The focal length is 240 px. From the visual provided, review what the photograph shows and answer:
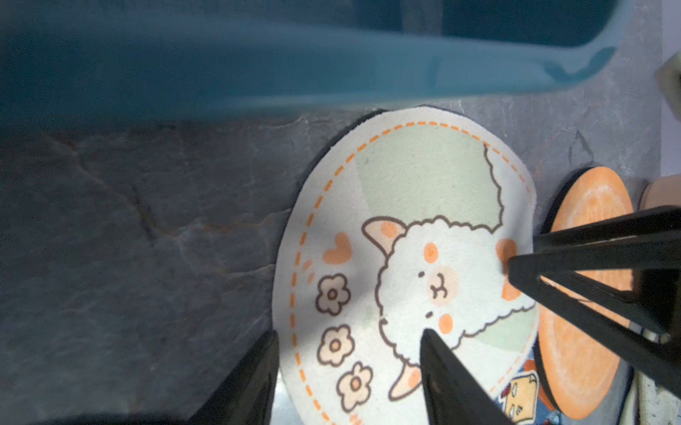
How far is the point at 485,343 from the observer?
151 mm

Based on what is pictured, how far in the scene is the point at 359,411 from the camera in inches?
4.48

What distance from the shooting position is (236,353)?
0.091 meters

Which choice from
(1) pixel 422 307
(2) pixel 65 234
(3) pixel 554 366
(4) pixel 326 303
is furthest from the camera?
(3) pixel 554 366

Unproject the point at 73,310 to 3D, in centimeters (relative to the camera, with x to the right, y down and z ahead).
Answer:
(-8.1, 2.8, 7.1)

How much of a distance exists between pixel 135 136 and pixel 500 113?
187 mm

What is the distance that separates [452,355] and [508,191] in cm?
12.0

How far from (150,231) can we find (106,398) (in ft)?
0.167

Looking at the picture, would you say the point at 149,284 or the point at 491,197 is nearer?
the point at 149,284

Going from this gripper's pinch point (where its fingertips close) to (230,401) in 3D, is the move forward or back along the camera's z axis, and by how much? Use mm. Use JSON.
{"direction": "back", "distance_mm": 33}

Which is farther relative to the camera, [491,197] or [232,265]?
[491,197]

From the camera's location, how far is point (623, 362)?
27.0cm

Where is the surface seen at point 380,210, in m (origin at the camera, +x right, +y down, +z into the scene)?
(0.019, 0.001, 0.115)

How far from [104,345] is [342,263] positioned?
84 millimetres

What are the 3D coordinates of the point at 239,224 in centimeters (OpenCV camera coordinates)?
(-3.9, 0.5, 9.0)

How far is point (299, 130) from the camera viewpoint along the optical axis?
9.8cm

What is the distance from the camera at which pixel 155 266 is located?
3.13 inches

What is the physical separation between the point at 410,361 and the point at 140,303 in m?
0.122

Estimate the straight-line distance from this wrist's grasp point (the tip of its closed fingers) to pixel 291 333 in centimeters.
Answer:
2.2

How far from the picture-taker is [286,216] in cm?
9.8

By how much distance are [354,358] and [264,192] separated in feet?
0.271

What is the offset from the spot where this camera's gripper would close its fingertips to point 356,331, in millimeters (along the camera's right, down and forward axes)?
(7, 4, 17)

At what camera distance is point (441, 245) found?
0.433 feet

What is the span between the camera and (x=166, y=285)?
0.081 m

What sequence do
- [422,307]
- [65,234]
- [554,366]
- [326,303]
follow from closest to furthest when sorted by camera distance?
[65,234], [326,303], [422,307], [554,366]

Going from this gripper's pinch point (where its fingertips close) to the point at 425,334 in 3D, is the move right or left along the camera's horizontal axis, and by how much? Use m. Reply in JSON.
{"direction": "right", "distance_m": 0.031}

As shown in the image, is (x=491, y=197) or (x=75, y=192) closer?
(x=75, y=192)
